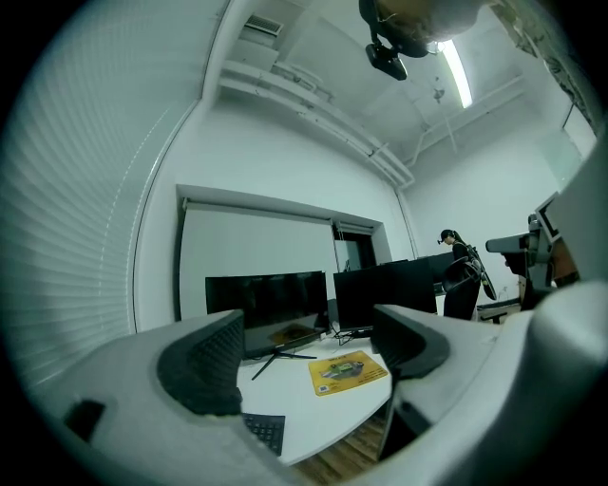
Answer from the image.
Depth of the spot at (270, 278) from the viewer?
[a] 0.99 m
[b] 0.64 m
b
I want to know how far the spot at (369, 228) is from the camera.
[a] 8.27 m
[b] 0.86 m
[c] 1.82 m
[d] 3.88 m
c
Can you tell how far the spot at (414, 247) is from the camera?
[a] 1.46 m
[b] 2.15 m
b
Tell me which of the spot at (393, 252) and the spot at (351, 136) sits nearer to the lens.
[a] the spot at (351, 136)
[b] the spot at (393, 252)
a
